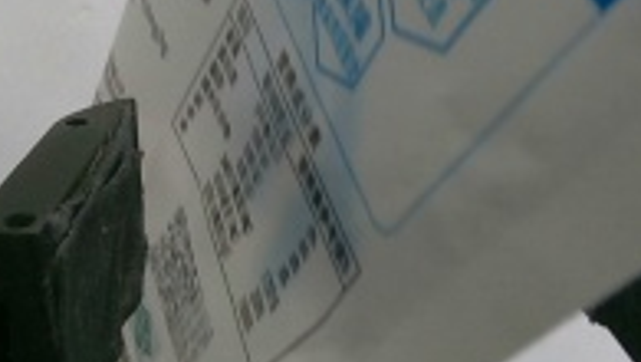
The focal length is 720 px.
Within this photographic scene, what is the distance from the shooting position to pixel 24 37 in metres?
0.197

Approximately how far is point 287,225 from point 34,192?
31 millimetres

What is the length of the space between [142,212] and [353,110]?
3.7 cm

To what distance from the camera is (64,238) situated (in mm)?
75

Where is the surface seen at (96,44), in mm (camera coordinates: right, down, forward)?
(-66, -40, 205)

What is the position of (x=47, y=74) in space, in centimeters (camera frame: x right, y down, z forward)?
(-7.7, -3.0, 19.5)

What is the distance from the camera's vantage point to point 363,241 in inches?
3.10

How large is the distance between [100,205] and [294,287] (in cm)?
2.6

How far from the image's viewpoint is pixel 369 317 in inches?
3.13

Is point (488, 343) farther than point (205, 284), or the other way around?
point (205, 284)

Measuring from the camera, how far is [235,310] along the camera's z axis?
101 mm

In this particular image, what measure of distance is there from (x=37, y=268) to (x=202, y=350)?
4.3cm

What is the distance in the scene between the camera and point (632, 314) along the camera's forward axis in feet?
0.310

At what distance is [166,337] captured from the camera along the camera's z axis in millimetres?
110

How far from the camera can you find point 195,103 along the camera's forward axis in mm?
97

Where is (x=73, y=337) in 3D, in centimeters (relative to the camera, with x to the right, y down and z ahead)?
(-2.7, 1.7, 7.8)

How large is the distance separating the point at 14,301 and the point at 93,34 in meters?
0.150

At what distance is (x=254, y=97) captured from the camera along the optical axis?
0.312ft
